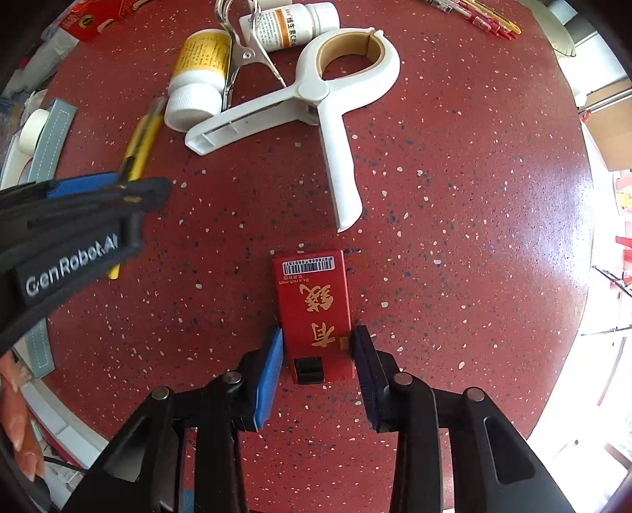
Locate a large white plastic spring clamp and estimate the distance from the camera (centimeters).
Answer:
[316,103], 10.9 centimeters

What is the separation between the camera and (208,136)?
117 millimetres

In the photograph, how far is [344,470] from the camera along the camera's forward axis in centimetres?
16.0

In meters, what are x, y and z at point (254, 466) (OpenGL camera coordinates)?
(-0.057, -0.177, -0.159)

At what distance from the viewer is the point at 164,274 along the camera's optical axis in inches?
5.71

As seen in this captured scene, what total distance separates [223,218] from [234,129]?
0.185ft

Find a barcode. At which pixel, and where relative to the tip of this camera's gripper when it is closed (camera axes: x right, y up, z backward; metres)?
[308, 266], offset (-0.006, 0.038, 0.012)

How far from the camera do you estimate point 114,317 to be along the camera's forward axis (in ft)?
0.486

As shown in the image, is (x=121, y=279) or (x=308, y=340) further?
(x=121, y=279)

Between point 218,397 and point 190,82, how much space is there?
161 mm

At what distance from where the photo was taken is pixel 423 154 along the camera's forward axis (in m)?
0.138

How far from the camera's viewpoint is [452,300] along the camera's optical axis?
14.7cm

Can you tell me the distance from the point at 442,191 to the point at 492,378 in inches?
6.29

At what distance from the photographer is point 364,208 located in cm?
14.1

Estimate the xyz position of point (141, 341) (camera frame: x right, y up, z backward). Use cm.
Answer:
(-13.9, -5.7, -15.0)

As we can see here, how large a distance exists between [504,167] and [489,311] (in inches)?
4.47

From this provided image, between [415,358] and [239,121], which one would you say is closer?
[239,121]

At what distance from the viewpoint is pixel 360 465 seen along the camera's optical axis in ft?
0.524
